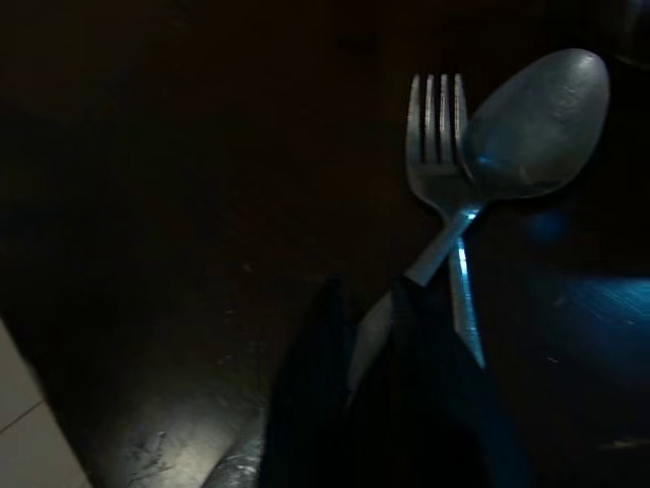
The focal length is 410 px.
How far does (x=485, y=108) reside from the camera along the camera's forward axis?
13.3 centimetres

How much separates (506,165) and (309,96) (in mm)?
70

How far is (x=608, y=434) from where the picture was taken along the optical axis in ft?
0.322

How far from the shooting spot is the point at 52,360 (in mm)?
109

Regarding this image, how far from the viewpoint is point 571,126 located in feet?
0.367

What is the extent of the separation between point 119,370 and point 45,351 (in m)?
0.024

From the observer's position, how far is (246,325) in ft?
0.368

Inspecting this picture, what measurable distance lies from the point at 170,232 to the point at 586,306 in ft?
0.397

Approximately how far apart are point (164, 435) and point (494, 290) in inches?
3.87

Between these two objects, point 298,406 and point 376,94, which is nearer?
point 298,406

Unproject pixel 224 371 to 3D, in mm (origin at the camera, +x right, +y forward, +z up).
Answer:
(-27, 108, -35)

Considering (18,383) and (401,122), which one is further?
(401,122)

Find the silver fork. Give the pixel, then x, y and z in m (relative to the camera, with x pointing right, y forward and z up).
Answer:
[435,153], at (0.034, 0.129, 0.027)

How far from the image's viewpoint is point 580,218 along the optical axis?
11.9 cm

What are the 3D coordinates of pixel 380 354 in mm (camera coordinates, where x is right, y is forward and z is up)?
(11, 82, -23)

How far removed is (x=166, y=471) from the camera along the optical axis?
106 mm

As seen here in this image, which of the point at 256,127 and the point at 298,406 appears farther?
the point at 256,127

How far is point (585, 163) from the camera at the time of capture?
12.1 cm
